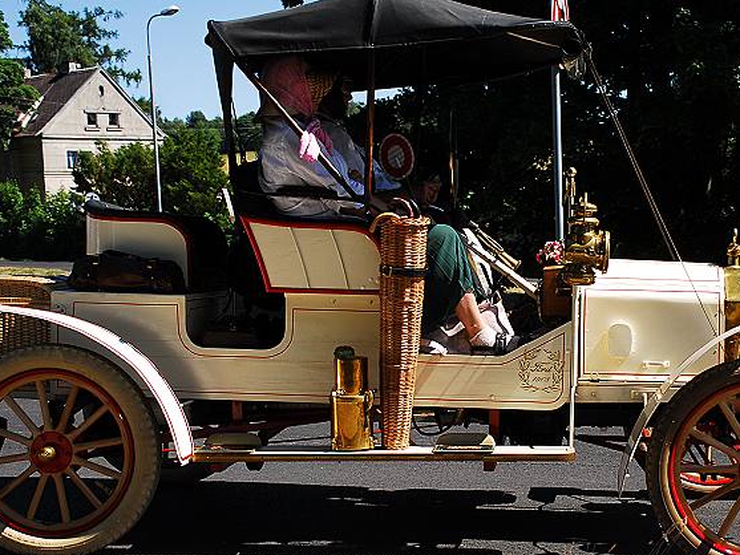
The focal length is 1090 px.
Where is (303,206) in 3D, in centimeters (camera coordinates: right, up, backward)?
(-29, 31, -481)

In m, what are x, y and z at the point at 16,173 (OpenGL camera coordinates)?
(-19.53, 5.77, -61.14)

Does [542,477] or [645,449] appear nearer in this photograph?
[645,449]

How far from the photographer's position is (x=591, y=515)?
5.47 m

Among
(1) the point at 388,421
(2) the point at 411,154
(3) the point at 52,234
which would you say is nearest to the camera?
(1) the point at 388,421

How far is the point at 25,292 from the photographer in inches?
203

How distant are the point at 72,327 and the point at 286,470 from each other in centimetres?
224

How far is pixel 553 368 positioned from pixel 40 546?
7.60ft

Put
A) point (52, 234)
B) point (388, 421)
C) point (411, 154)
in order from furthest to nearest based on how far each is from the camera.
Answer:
point (52, 234)
point (411, 154)
point (388, 421)

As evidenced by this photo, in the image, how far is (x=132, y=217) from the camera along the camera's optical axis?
16.6 feet

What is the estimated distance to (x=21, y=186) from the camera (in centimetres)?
6062

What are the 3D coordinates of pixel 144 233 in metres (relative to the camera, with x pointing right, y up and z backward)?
(-1.04, 0.21, -5.09)

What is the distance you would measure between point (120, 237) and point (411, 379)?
5.08 ft

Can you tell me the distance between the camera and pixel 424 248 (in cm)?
452

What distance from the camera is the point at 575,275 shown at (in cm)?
450

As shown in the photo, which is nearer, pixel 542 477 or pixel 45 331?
pixel 45 331

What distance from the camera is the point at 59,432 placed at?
15.8ft

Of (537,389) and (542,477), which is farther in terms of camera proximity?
(542,477)

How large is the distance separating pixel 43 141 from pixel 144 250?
57042 mm

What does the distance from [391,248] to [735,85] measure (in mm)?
9444

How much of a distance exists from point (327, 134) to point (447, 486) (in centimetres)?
216

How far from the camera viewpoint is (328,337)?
482 cm

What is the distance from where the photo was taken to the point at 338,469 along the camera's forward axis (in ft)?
21.5
